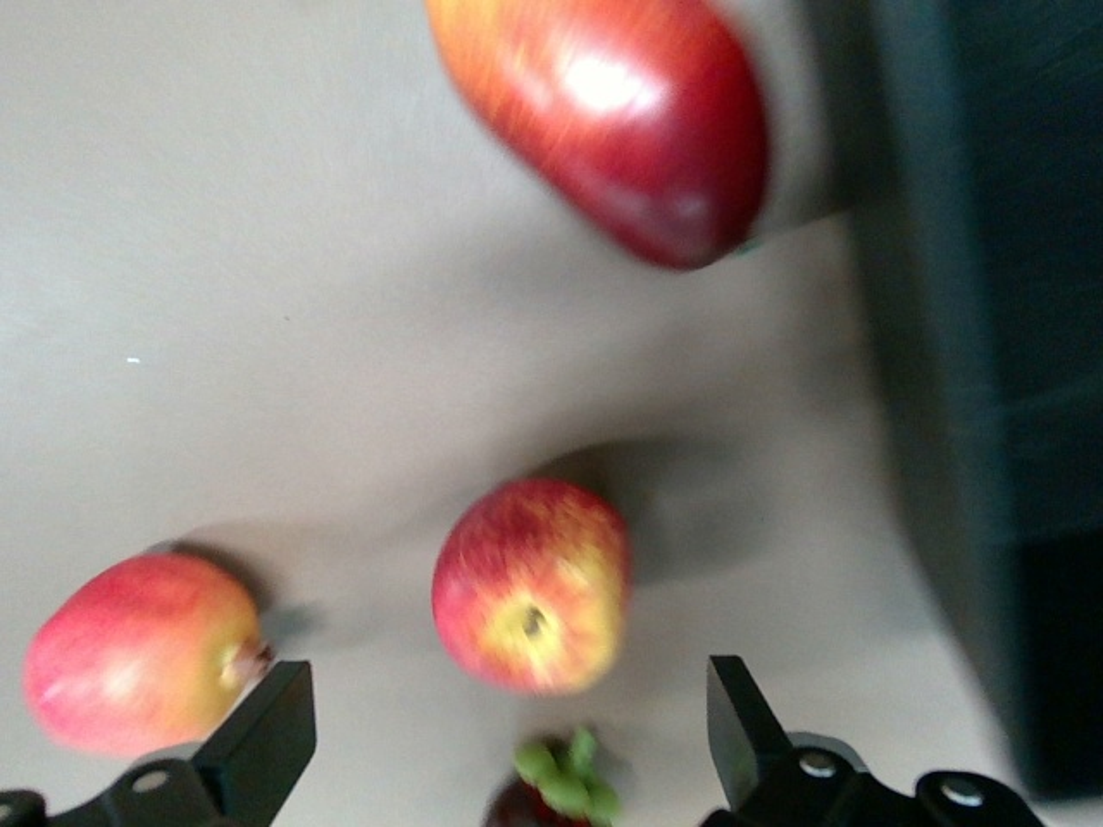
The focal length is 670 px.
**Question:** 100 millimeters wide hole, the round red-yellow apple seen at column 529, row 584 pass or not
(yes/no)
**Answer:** yes

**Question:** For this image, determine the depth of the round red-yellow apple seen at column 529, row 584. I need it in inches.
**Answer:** ~8.3 inches

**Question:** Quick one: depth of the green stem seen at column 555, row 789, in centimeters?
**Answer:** ~29.4 centimeters

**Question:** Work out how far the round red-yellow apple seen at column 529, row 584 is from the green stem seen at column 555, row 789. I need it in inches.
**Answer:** ~5.4 inches

